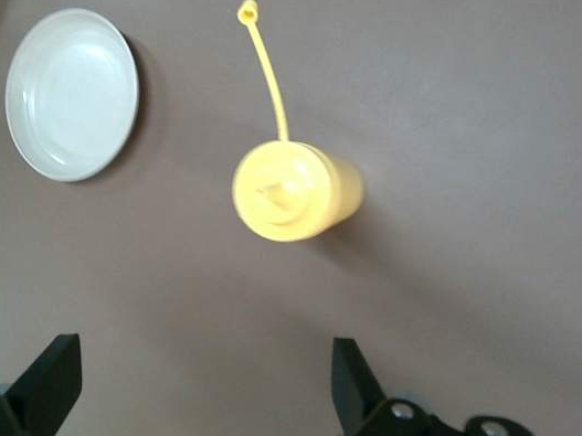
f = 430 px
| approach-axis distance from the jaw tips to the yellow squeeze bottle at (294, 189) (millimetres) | 88 |
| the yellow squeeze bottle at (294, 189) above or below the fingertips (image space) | above |
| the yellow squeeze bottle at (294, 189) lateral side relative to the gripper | right |
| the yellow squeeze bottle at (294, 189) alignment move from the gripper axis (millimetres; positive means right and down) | 43, -50 |
